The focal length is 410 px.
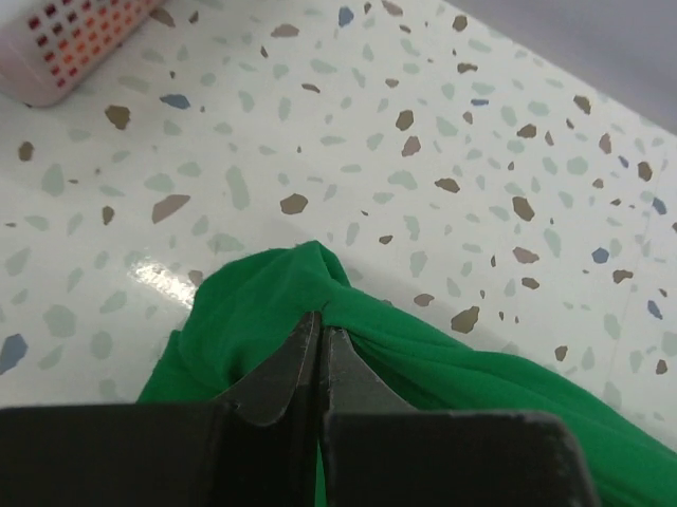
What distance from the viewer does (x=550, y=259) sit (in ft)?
1.002

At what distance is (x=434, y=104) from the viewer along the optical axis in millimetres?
325

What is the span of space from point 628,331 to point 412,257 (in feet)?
0.568

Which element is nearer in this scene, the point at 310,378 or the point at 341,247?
the point at 310,378

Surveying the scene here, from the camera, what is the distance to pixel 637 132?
14.15 inches

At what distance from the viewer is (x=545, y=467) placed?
1.21 inches

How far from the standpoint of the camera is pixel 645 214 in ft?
1.098

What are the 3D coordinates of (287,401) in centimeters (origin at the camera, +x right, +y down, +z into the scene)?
(-1.1, 2.7, 7.6)

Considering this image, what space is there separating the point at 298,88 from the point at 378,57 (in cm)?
7.3

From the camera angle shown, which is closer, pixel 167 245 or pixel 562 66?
pixel 167 245

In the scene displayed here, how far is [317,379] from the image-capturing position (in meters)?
0.094

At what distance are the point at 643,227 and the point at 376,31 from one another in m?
0.270

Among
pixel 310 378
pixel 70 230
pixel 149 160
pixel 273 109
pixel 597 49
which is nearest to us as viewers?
pixel 310 378

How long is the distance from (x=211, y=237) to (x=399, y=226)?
12.7 centimetres

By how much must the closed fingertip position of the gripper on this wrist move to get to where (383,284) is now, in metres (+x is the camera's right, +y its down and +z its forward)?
(0.034, -0.006, 0.127)

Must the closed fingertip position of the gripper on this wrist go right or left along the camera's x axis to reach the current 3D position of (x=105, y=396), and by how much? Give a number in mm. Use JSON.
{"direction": "left", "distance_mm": 125}

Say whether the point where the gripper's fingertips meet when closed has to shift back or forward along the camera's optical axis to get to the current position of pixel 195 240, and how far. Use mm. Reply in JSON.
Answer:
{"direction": "forward", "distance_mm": 112}

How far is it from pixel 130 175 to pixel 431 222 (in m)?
0.204

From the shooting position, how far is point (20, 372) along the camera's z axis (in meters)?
0.222

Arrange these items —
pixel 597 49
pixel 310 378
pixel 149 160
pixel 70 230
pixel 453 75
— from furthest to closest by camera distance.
pixel 597 49, pixel 453 75, pixel 149 160, pixel 70 230, pixel 310 378

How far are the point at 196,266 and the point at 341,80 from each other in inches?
6.97

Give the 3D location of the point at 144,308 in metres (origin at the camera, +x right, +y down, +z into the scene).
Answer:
(-0.119, 0.031, 0.243)

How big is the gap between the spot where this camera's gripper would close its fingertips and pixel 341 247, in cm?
13.2

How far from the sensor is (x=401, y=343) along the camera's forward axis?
0.149 m

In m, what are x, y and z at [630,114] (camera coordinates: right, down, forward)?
(0.255, -0.127, 0.364)

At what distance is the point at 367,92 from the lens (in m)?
0.316
